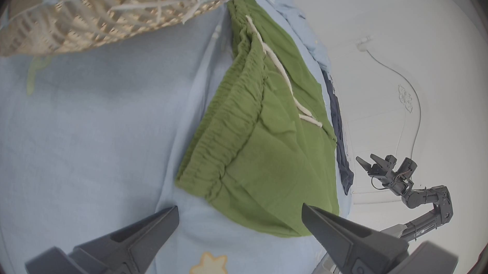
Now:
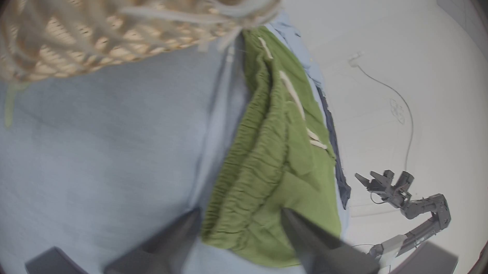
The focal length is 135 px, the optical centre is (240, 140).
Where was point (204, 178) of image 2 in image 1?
[183, 133]
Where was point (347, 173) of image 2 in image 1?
[350, 159]
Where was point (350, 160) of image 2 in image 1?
[355, 146]
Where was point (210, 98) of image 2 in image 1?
[194, 68]
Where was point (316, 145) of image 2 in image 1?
[309, 121]
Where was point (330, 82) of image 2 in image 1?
[337, 66]
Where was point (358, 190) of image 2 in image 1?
[361, 176]
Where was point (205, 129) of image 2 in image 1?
[187, 93]
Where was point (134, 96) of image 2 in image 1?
[129, 67]
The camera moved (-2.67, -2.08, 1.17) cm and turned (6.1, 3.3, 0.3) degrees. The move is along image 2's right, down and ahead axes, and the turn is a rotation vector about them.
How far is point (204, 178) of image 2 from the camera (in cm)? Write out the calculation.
Match in image 1: (183, 133)
Lens distortion: small
With the camera's turn undone = (183, 133) rotated by (-6.1, -3.3, -0.3) degrees = (174, 148)
Shift in x = 174 - 204 = -30 px
Pixels from centre = 174 - 240 = -66 px
Depth = (focal length · move right - pixels from centre · move ahead) / shift = (135 · (-2.67) - (-66) · 1.17) / (-30) = (-360.45 - (-77.22)) / (-30) = -283.23 / (-30) = 9.4 cm
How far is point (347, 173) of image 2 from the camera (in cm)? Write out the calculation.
Match in image 1: (350, 159)
Lens distortion: too large to triangulate
Depth by eye ≈ 82.3 cm
